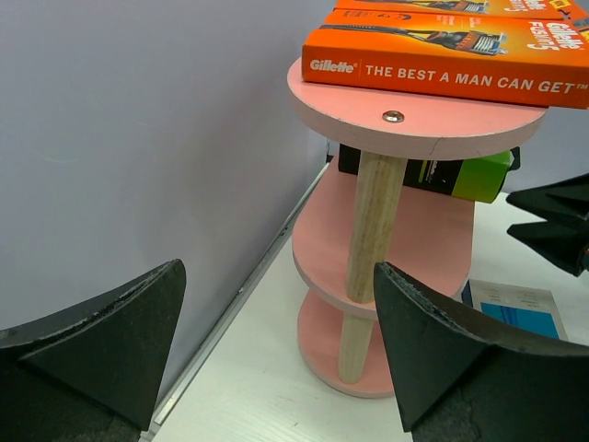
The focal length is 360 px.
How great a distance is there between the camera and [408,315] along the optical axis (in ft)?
0.347

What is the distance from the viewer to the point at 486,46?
22.2 cm

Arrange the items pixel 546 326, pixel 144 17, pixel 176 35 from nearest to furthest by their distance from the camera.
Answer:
pixel 144 17
pixel 176 35
pixel 546 326

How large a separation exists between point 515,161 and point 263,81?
326mm

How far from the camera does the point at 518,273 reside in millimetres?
574

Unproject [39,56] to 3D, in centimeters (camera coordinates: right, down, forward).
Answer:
(-15.9, -10.6, 22.5)

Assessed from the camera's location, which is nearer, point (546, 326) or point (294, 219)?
point (546, 326)

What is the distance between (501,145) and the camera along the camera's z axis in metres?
0.203

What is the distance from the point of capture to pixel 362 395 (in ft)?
1.392

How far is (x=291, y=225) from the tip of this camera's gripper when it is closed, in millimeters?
560

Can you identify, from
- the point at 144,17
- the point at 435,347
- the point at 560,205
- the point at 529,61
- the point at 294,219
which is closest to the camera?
the point at 435,347

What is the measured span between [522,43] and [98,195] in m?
0.326

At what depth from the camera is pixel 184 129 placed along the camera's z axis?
371 mm

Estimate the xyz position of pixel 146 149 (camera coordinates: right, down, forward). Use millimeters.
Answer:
(-134, -70, 332)

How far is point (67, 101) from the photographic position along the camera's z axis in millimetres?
250

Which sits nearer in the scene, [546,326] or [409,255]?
[409,255]

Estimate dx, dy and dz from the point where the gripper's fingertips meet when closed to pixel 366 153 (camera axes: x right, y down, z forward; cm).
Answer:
(4.9, -6.0, 6.7)

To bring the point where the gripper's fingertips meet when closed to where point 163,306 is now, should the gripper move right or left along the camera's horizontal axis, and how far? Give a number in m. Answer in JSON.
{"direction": "left", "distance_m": 0.039}

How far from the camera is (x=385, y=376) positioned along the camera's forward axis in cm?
43.1

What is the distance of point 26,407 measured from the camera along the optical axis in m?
0.062

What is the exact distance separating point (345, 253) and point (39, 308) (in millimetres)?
262

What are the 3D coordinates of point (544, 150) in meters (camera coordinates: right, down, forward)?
(0.459, -0.136, 0.652)

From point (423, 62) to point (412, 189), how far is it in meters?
0.227

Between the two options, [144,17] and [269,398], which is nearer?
[144,17]

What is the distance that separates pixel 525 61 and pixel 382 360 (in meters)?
0.357

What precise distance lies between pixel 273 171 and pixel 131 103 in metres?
0.323

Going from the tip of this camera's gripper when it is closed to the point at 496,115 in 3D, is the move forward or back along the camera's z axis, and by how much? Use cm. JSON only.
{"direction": "forward", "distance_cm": 5.9}
